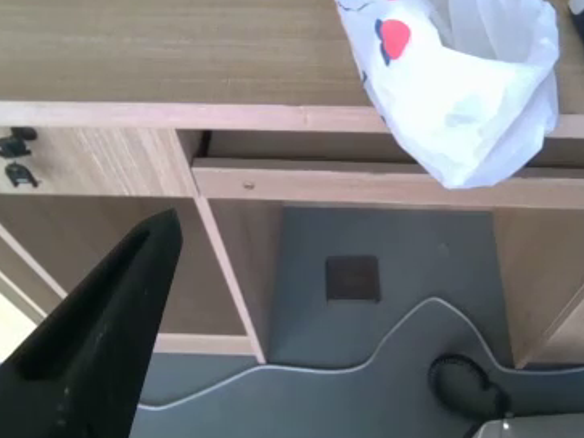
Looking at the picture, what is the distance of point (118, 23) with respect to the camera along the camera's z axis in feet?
1.710

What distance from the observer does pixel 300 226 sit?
3.951 feet

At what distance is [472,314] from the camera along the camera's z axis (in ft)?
3.454

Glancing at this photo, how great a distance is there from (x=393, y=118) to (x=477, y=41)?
0.165 m

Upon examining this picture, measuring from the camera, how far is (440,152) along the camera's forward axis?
1.193 feet

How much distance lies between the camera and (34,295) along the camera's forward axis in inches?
32.29

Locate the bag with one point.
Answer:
(456, 44)

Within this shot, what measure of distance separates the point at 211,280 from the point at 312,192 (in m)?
0.509

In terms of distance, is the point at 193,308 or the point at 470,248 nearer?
the point at 193,308

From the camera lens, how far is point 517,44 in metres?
0.427

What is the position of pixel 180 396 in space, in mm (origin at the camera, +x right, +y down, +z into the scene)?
(-210, 340, 1013)

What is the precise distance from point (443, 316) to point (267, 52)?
743 millimetres

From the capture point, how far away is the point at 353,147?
533 mm

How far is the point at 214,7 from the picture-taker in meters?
0.530

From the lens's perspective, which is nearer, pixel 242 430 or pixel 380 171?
pixel 380 171

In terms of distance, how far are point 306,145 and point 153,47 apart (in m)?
0.165

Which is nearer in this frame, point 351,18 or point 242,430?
point 351,18

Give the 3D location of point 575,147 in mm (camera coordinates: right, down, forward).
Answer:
(282, -71, 514)
